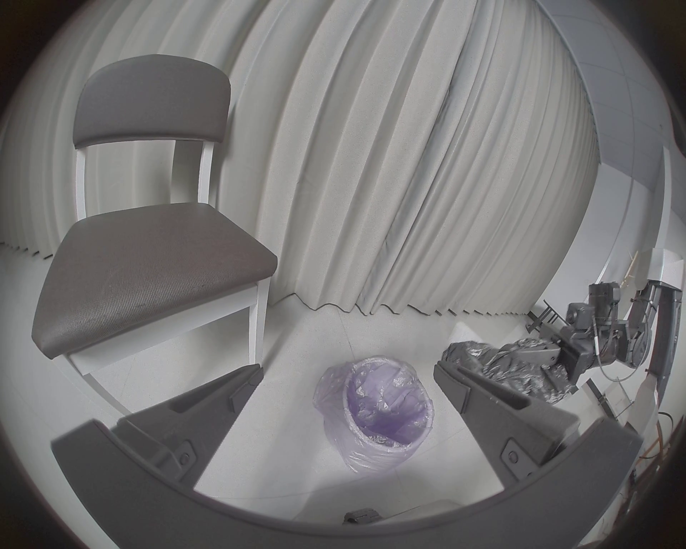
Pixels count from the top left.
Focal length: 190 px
How far away does pixel column 275, row 172 sit from the point where this was shot? Tell me briefly.
=> Close to 573 mm.
the depth at pixel column 200, row 273? Tell me briefly.
=> Depth: 202 mm.
From the camera's point of view, is pixel column 423, row 193 more than 1000 mm away? Answer yes or no.
=> no
Give me the depth of pixel column 315, row 444. Tell me briefly.
=> Approximately 398 mm.
